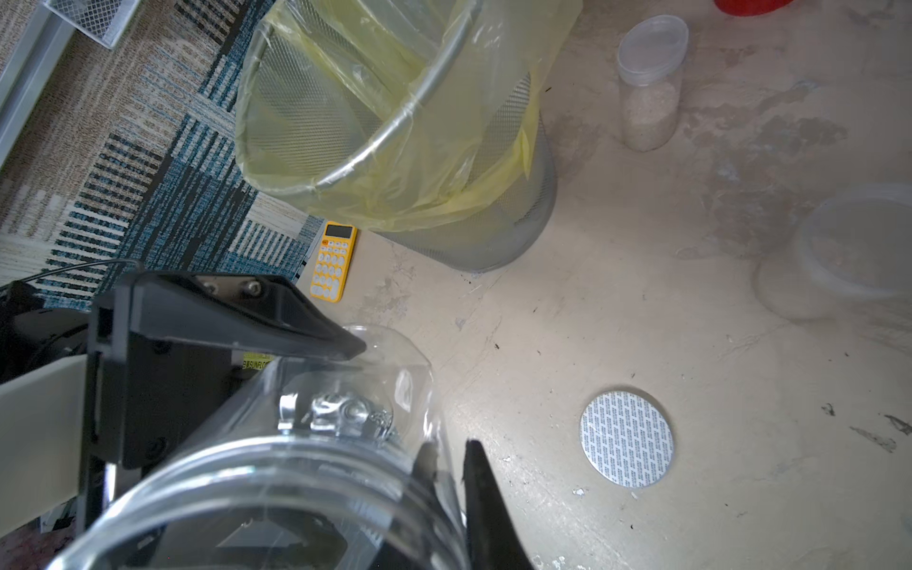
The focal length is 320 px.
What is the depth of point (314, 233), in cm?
74.4
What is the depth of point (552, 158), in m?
0.43
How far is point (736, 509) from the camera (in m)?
0.28
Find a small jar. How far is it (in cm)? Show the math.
Position in the image: (653, 44)
Edge pixels: (620, 78), (680, 86)
Size in the image = √((680 - 620)² + (86 - 78)²) = 61 px
True size ≈ 6.0 cm
Depth = focal length · true size / size in the image = 320 · 6.0 / 61 = 31.5 cm
